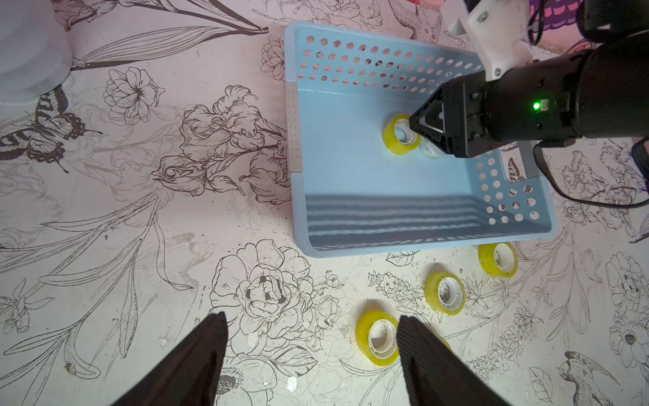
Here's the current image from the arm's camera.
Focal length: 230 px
What's the camera depth reading for the light blue plastic basket near x=351, y=175? Use millimeters. No need to be exact. Tell me briefly.
Approximately 288 mm.
Relative to the hand, does the light blue plastic basket near x=351, y=175 fall on the left or right? Tell me briefly.
Right, that's it.
